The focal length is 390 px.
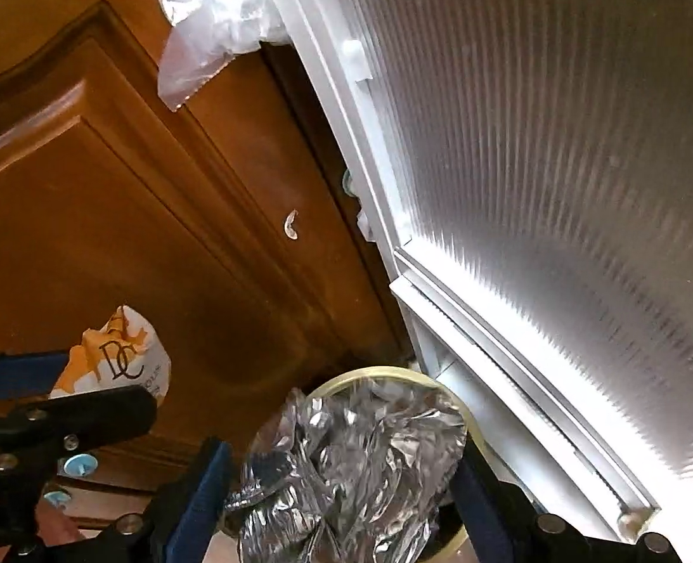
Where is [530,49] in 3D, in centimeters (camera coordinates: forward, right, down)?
(8.6, 5.0, -6.7)

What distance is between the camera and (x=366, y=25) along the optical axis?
0.134 meters

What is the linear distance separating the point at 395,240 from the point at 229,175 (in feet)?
0.379

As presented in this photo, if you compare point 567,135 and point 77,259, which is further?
point 77,259

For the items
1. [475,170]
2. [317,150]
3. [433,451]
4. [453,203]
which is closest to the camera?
[433,451]

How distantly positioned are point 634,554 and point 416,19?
0.160 m

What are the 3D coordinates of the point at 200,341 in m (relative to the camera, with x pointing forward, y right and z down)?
(0.321, -0.127, 0.049)

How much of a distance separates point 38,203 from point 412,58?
0.199 m

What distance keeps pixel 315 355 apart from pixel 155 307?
0.225 m

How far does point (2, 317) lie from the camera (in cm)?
18.1

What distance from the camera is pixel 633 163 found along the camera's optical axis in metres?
0.082

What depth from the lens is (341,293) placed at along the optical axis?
39.4 cm

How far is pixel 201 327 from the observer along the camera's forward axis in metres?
0.312

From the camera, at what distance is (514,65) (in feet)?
0.315

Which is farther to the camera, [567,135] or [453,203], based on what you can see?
[453,203]

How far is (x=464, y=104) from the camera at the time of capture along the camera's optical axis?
0.424 feet

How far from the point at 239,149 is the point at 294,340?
0.230 meters

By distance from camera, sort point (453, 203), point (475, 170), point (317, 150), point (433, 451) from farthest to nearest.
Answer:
point (317, 150)
point (453, 203)
point (475, 170)
point (433, 451)

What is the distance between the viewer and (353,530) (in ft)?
0.254

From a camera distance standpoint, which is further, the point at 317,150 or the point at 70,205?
the point at 317,150

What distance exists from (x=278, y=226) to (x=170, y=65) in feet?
0.495

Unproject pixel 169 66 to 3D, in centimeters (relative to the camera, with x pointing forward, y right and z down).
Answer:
(16.4, -8.7, -11.4)

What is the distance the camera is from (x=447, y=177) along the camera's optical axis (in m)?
0.177
